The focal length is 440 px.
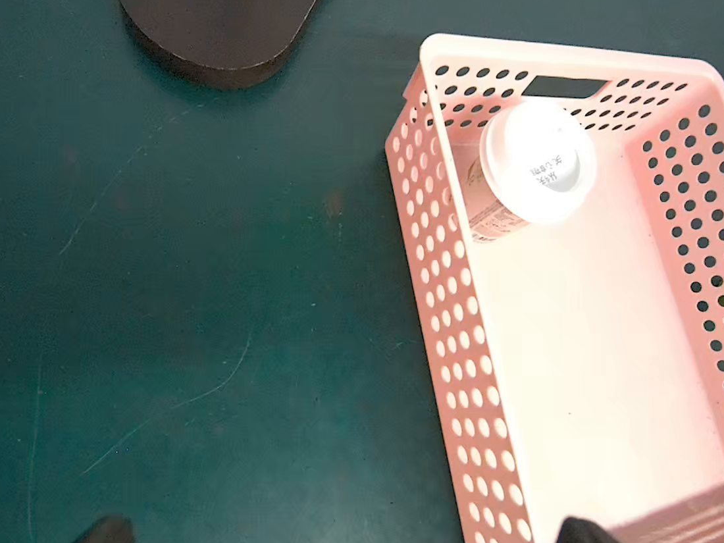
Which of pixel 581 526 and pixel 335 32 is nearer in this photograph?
pixel 581 526

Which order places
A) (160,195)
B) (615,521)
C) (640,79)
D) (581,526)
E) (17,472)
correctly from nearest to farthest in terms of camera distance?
(581,526) → (17,472) → (160,195) → (615,521) → (640,79)

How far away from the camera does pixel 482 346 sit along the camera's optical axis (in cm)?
22.3

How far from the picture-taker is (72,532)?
203mm

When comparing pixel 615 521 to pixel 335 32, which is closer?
pixel 615 521

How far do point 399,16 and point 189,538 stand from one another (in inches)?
14.71

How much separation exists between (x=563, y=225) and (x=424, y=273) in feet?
0.465

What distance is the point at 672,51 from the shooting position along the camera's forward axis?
476mm

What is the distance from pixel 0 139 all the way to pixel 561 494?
1.295 ft

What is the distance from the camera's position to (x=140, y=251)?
0.826 feet

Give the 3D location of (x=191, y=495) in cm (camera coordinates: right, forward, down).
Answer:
(-9.0, 22.3, 11.0)

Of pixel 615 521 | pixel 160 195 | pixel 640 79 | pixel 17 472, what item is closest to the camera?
pixel 17 472

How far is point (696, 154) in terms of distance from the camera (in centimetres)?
36.0

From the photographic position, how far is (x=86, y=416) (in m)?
0.219

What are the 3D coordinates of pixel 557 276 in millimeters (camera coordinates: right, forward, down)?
(146, 338, 4)

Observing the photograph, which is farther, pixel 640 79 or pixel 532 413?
pixel 640 79

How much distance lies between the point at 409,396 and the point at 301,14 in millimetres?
255

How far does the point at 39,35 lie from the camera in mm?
271

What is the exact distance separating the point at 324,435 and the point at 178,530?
0.288 ft

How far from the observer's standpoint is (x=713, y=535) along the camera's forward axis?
0.315 m

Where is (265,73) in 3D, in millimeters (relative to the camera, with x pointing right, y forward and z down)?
(-66, 304, -125)

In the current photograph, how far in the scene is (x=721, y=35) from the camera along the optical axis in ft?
1.688

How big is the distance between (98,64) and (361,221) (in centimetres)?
18.9
